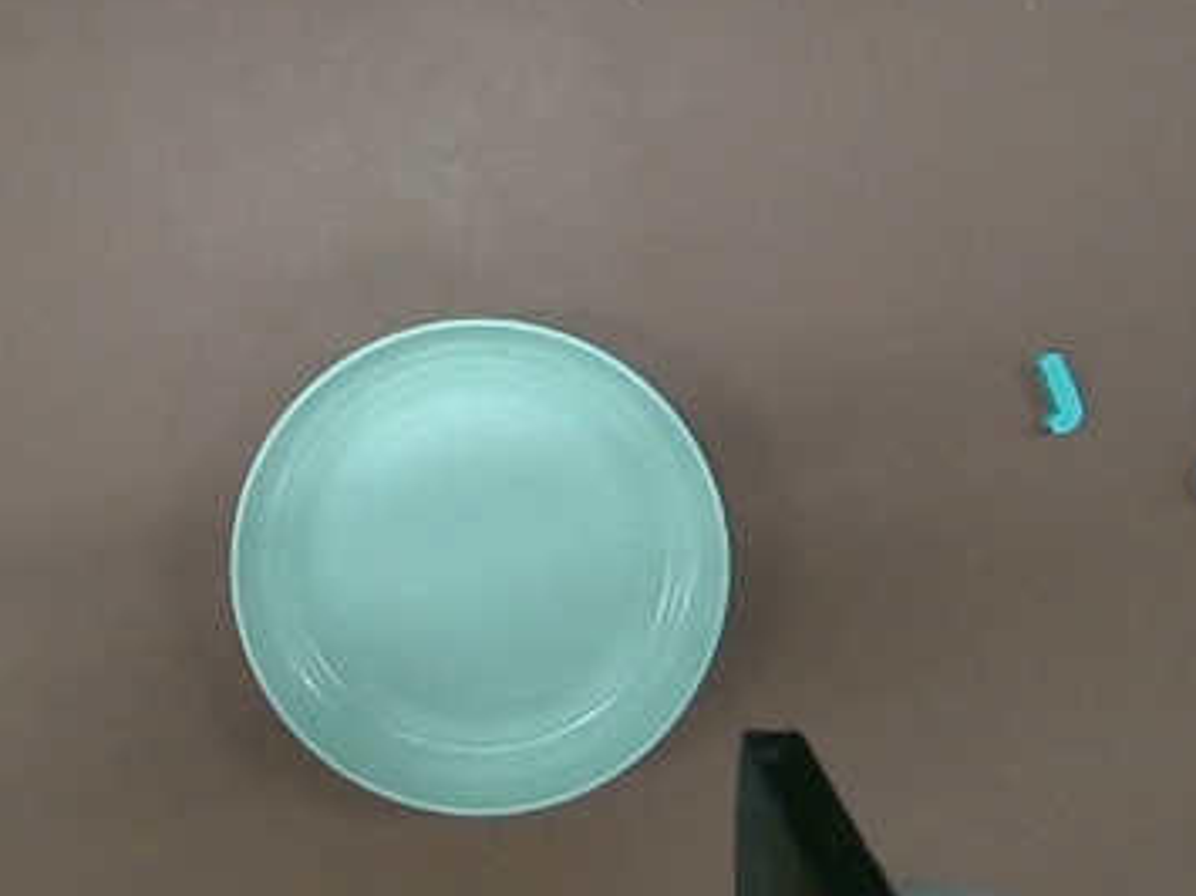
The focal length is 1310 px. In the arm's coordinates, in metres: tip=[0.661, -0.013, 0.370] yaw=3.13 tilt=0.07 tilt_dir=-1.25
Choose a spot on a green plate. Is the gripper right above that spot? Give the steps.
Green plate: at (476, 530)
Spot straight below the gripper: (435, 394)
Offset right in the image ≈ 0.016 m
Offset up in the image ≈ -0.057 m
Image right, in the arm's axes = (cos(yaw), sin(yaw)) = (cos(3.13), sin(3.13)) = (-1.000, 0.012)
Image up, in the arm's axes = (-sin(yaw), cos(yaw)) = (-0.012, -1.000)
Move = offset right · image right + offset up · image up = 0.016 · (-1.000, 0.012) + (-0.057) · (-0.012, -1.000) = (-0.015, 0.057) m
New position = tip + move = (0.661, -0.013) + (-0.015, 0.057) = (0.646, 0.044) m
Length of the move = √((-0.015)² + 0.057²) = 0.059 m
Lined up (within 0.02 m)? 0.059 ≥ 0.02, so no
